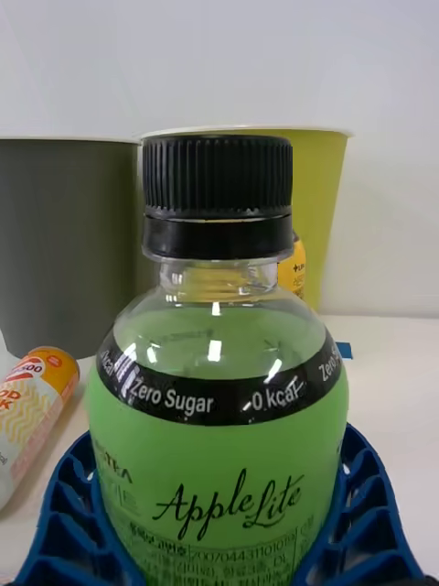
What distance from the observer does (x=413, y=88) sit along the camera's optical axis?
1.277 feet

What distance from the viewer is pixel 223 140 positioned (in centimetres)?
7.9

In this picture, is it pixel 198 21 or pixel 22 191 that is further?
pixel 198 21

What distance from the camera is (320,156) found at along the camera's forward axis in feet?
0.969

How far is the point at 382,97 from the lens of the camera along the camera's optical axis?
1.298ft

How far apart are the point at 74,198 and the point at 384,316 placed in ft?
1.375

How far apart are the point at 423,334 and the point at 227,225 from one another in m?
0.447

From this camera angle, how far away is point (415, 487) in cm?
23.5

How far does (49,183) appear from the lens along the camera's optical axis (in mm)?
314

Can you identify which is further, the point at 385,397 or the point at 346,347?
the point at 346,347

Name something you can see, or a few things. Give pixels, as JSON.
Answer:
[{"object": "green-label bottle", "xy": [220, 430]}]

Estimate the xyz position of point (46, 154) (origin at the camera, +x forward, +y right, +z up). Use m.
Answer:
(0.302, -0.146, 0.119)

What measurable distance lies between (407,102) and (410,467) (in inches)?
14.69

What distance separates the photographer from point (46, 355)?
0.978ft

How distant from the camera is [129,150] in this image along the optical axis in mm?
371

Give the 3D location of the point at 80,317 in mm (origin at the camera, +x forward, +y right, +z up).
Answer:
(381, -147, -25)

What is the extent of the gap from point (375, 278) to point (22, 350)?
0.443m

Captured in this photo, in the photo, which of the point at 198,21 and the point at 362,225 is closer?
the point at 198,21
